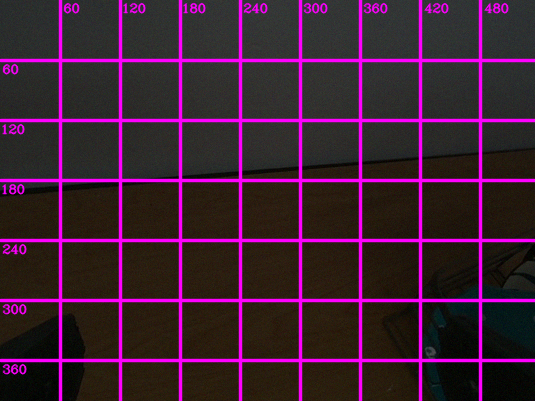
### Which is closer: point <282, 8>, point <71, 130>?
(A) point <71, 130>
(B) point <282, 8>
B

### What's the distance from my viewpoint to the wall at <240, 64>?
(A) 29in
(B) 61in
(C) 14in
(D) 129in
C

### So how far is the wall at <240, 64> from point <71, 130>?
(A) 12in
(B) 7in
B

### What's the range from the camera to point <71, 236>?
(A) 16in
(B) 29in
A

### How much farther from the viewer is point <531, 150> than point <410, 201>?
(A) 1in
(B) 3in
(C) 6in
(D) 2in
C

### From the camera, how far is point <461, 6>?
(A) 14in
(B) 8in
A

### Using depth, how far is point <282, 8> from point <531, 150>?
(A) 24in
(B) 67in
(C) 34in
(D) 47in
A

